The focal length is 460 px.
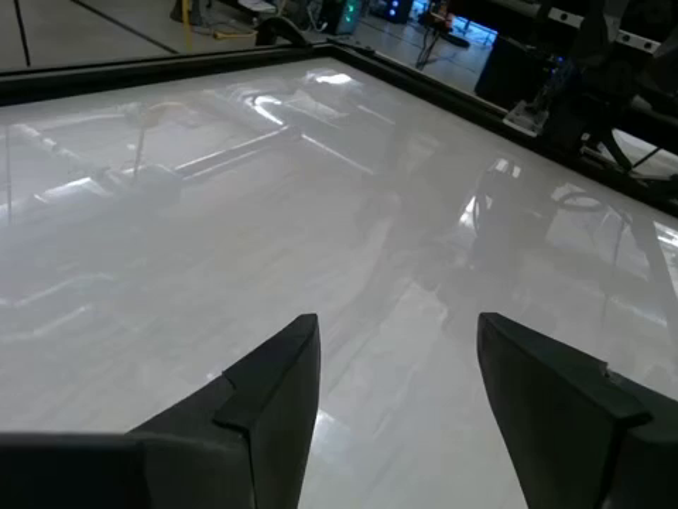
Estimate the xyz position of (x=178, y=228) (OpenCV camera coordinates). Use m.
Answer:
(-0.096, -0.016, 0.276)

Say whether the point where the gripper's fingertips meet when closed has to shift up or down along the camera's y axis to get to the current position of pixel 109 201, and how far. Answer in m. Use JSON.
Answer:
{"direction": "up", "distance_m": 0.052}

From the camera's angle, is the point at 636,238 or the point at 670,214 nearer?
the point at 636,238

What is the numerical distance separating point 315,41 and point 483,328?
2.167 feet

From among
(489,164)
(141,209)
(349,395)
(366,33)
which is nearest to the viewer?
(349,395)

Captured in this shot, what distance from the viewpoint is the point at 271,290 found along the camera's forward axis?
0.837 ft

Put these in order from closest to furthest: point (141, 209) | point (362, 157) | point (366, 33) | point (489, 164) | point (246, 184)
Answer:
point (141, 209) < point (246, 184) < point (362, 157) < point (489, 164) < point (366, 33)

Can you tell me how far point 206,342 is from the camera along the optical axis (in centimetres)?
21.5

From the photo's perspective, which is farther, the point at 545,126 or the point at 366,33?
the point at 366,33

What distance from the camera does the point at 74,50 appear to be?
2.377 metres

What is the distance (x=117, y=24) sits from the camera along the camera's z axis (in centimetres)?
279.0

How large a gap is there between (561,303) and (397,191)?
0.159m

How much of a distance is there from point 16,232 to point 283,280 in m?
0.139

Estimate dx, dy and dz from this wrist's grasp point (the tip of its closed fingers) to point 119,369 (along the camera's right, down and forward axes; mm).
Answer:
(-105, 28, 84)

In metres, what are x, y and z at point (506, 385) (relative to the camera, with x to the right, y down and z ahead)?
(0.033, 0.026, 0.088)

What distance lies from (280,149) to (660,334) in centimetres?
33.3

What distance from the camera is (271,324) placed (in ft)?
0.774

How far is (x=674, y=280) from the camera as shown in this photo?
1.337 ft

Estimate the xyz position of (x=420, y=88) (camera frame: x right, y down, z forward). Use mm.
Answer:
(118, -240, 658)

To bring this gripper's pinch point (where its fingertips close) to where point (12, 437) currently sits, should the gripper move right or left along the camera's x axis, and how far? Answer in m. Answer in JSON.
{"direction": "left", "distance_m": 0.040}

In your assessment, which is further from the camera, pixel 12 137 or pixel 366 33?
pixel 366 33

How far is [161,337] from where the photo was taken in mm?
211

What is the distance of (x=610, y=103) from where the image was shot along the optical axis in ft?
1.866

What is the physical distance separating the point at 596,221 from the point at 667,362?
0.207m

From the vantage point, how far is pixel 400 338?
9.95 inches

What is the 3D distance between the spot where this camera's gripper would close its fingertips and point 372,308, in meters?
0.157

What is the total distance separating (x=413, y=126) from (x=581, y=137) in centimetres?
24.3
